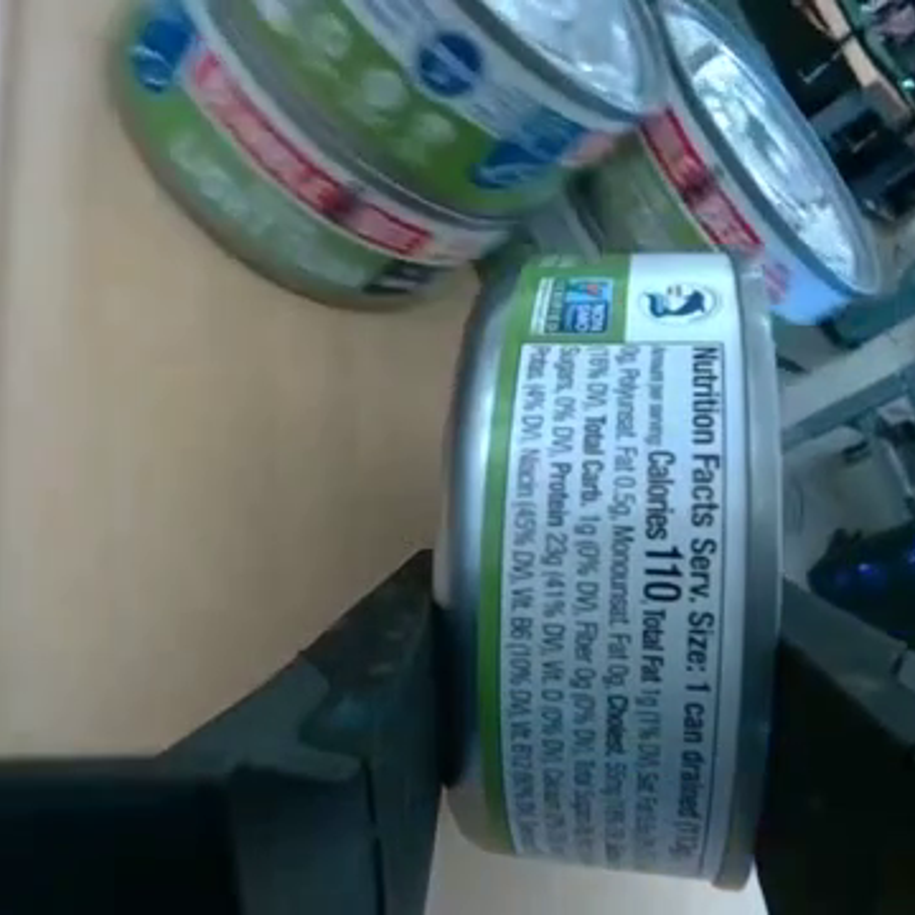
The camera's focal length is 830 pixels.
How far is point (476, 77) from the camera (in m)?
0.119
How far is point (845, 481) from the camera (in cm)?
298.0
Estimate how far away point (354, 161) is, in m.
0.131
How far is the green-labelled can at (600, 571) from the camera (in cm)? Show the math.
Physical size ≈ 3.3 cm
Edges: (438, 571), (779, 571)
Apparent size = 779 - 438 = 341 px
Depth = focal length · physical size / apparent size = 830 · 3.3 / 341 = 8.0 cm
